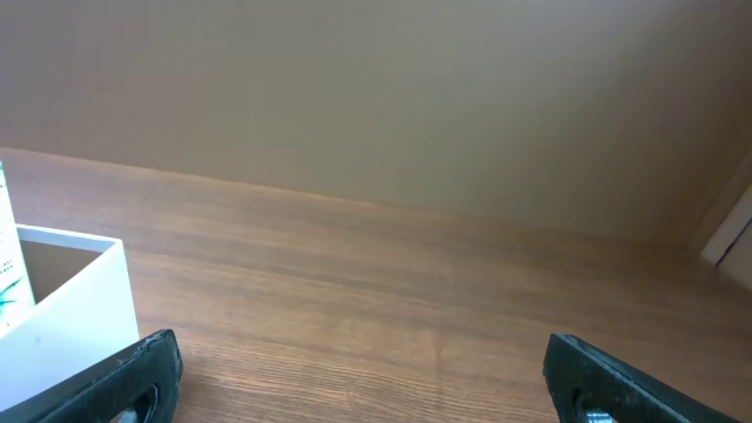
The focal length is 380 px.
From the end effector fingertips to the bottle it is 27.5 centimeters.
